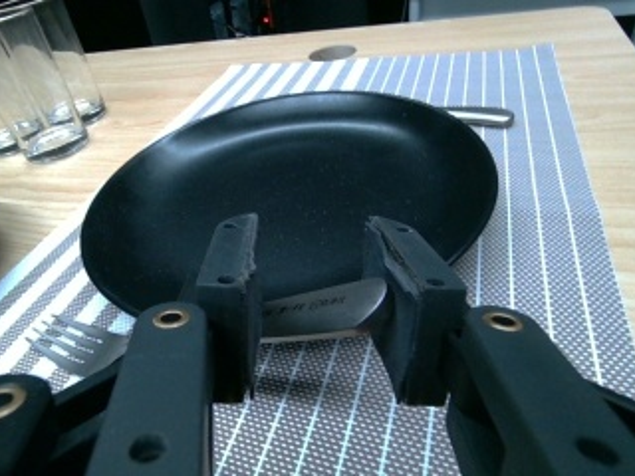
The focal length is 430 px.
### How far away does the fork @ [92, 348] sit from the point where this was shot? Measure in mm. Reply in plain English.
The camera sees the fork @ [92, 348] at a depth of 186 millimetres.

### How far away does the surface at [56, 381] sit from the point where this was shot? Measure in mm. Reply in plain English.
The camera sees the surface at [56, 381] at a depth of 176 millimetres.

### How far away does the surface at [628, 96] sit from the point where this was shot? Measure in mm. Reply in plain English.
The camera sees the surface at [628, 96] at a depth of 301 millimetres.

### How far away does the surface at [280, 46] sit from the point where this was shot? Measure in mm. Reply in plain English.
The camera sees the surface at [280, 46] at a depth of 498 millimetres.

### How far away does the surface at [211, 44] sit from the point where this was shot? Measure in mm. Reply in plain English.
The camera sees the surface at [211, 44] at a depth of 549 millimetres.

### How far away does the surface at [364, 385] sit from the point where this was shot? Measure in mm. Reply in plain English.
The camera sees the surface at [364, 385] at a depth of 159 millimetres.

